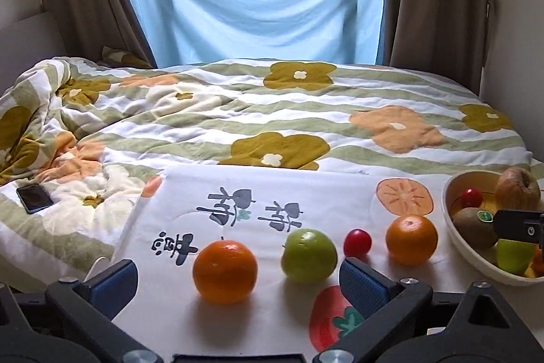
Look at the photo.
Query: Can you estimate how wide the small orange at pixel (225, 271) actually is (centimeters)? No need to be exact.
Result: Roughly 6 cm
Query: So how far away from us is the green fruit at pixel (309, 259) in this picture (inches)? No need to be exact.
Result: Roughly 12 in
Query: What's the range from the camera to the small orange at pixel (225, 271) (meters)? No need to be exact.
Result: Roughly 0.29 m
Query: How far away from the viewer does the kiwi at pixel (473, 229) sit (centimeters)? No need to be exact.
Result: Roughly 31 cm
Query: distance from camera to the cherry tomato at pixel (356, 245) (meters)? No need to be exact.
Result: Roughly 0.33 m
